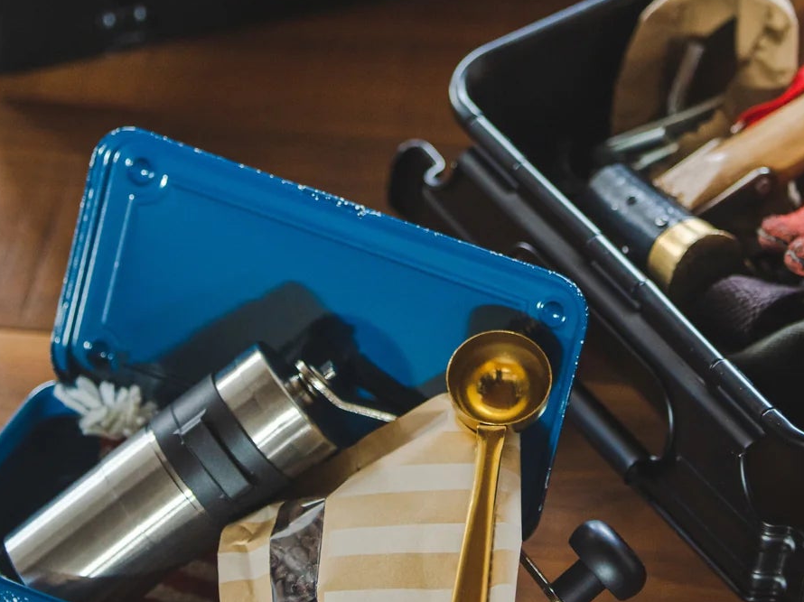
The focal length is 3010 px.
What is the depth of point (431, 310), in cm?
99.2
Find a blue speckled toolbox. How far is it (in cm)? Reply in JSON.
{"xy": [221, 302], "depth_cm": 102.5}
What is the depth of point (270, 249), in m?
1.008
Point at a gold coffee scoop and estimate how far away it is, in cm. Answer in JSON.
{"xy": [490, 412], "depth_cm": 95.2}
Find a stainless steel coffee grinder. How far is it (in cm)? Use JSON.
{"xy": [179, 483], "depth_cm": 99.3}
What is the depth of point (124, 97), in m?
1.243
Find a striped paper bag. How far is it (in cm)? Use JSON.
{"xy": [373, 569], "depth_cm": 95.4}
